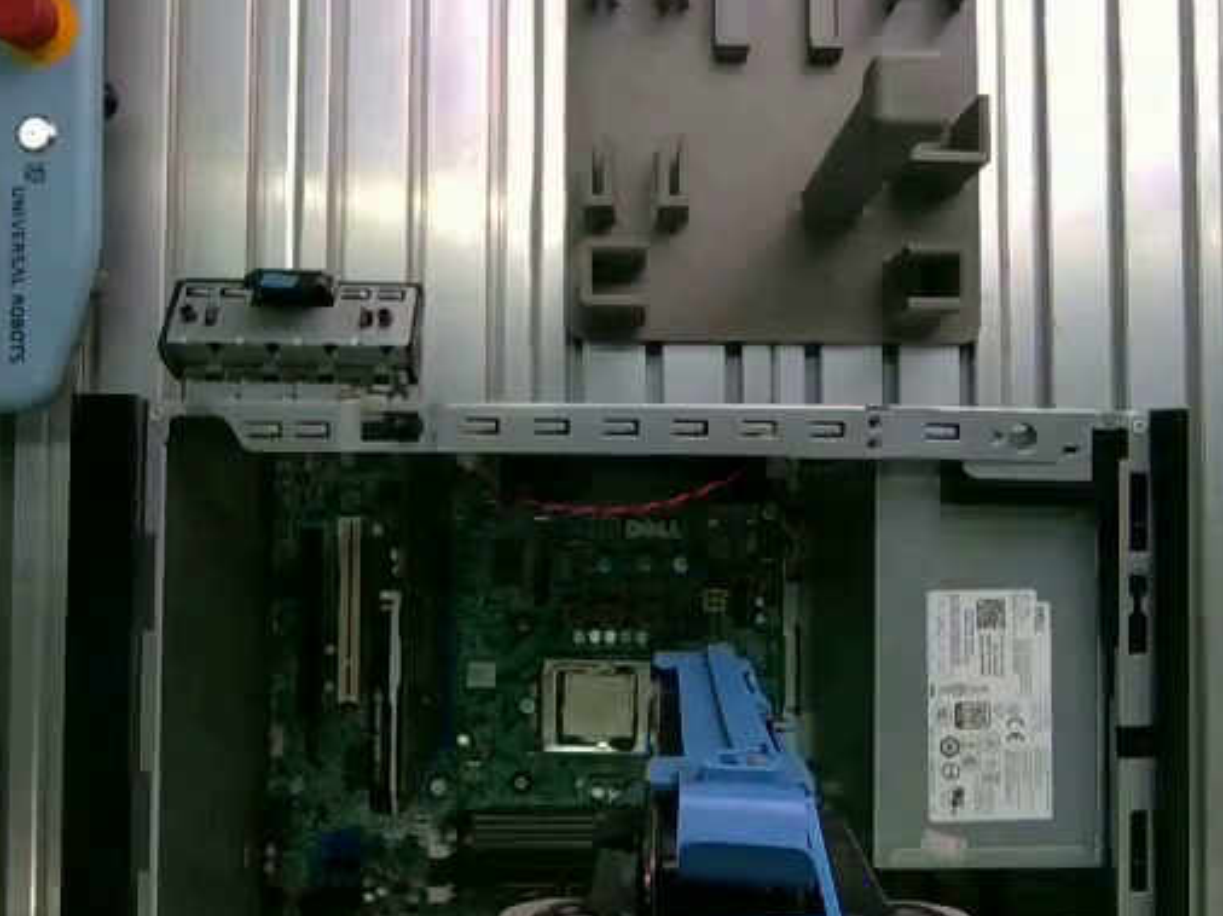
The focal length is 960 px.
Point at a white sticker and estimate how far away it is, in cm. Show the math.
Position in the image: (989, 636)
Opposite edges: (988, 590), (991, 820)
Span in the image = sqrt((991 - 988)**2 + (820 - 590)**2) = 230 px
True span ~ 7.7 cm
Distance from the camera = focal length * true span / span in the image = 960 * 7.7 / 230 = 32.1 cm
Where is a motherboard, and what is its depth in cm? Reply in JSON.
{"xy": [472, 619], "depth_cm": 45.3}
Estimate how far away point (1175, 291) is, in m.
0.49
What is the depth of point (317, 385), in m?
0.35
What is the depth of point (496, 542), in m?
0.45
